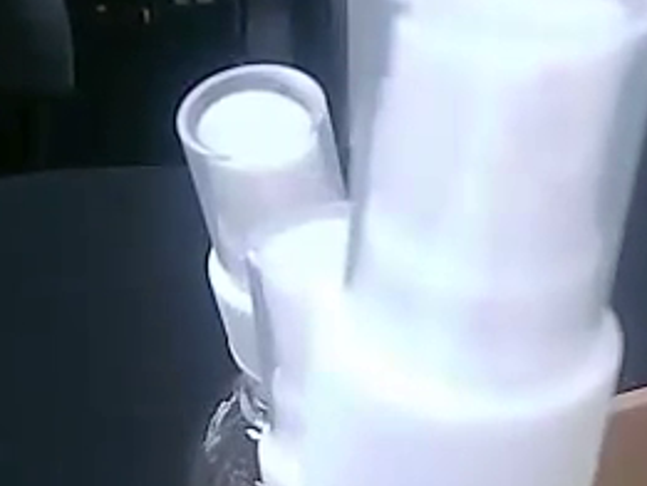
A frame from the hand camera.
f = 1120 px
At what distance from the camera does the spot at 97,318 appear, in inches?
14.2
How far back from the lens is the spot at 110,194, in inches?
16.9
Along the viewing direction, how far away is the spot at 85,197, in inches?
16.8
how about the spot at 145,189, is it farther than 10 inches from the camera
Yes or no?
Yes.
From the camera's point of view, is the spot at 8,420 more than 20 inches away? Yes or no?
No.
Measure how far the spot at 85,197 and the spot at 145,189 are from each other. (in inches)
0.8
How far is the spot at 8,420 from the spot at 97,318, in inches?
2.0
